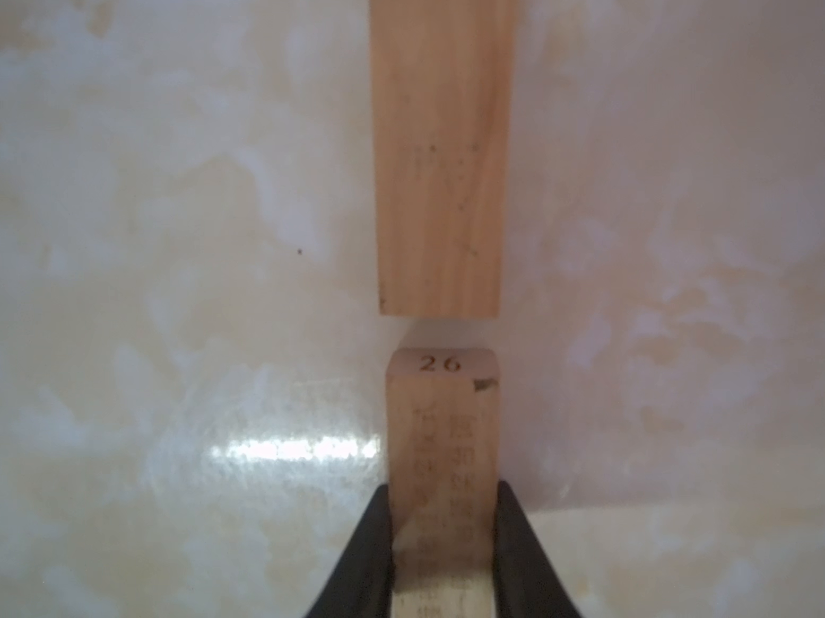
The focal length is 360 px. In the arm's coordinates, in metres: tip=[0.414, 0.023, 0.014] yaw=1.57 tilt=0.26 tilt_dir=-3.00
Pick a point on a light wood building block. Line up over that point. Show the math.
Light wood building block: at (442, 422)
Where the gripper would land: (439, 504)
Gap right in the picture ≈ 0.001 m
Gap up in the picture ≈ 0.030 m
Picture right, in the arm's axes = (cos(yaw), sin(yaw)) = (cos(1.57), sin(1.57)) = (0.001, 1.000)
Picture up, in the arm's axes = (-sin(yaw), cos(yaw)) = (-1.000, 0.001)
Move = gap right × picture right + gap up × picture up = 0.001 × (0.001, 1.000) + 0.030 × (-1.000, 0.001) = (-0.030, 0.001) m
Target = tip + move = (0.414, 0.023) + (-0.030, 0.001) = (0.384, 0.024) m
Length of the move = √((-0.030)² + 0.001²) = 0.030 m
Lined up to begin with (within 0.02 m)? 0.030 ≥ 0.02, so no
